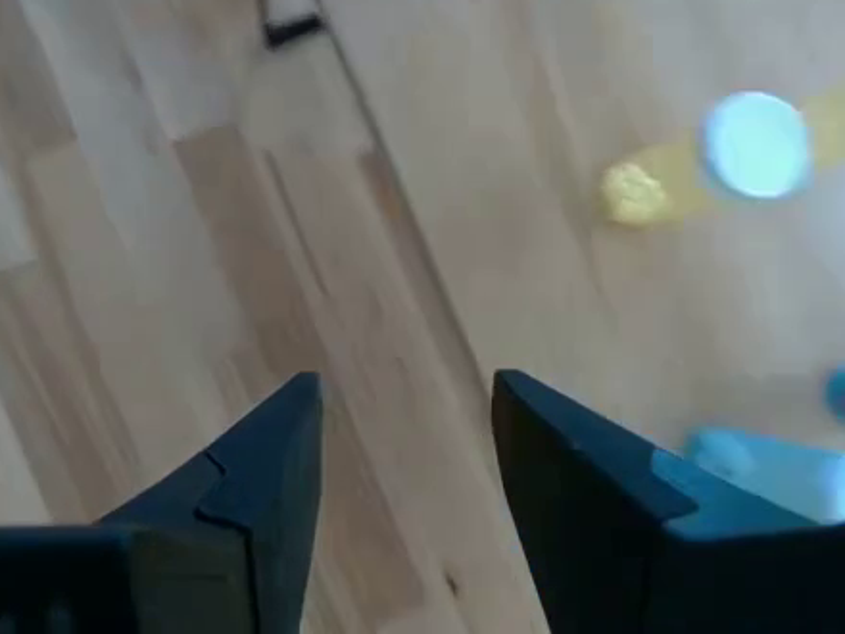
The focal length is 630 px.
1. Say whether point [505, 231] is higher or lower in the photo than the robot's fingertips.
Higher.
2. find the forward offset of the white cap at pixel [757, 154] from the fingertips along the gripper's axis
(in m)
0.059 meters.
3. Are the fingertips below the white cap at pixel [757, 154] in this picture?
Yes.
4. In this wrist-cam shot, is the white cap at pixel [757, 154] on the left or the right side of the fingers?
Right.
